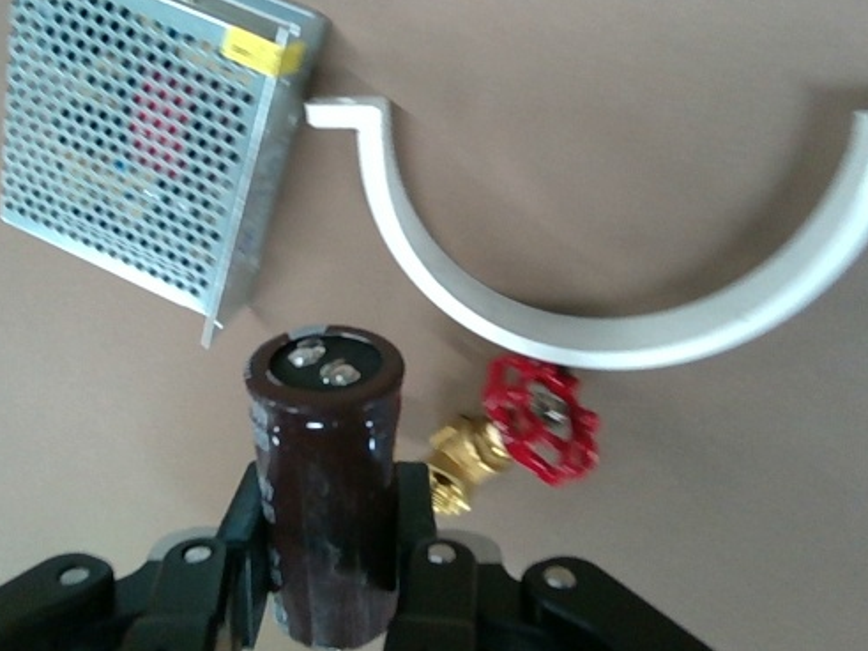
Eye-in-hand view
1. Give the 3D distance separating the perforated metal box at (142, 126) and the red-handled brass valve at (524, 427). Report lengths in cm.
approximately 16.9 cm
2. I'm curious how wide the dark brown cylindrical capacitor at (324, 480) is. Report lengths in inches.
approximately 1.0 in
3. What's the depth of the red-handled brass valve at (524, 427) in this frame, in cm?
approximately 23.9 cm
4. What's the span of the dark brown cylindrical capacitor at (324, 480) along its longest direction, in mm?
approximately 64 mm
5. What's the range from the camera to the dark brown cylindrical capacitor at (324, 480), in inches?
approximately 4.7 in
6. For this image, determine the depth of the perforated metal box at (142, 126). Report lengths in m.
approximately 0.238 m
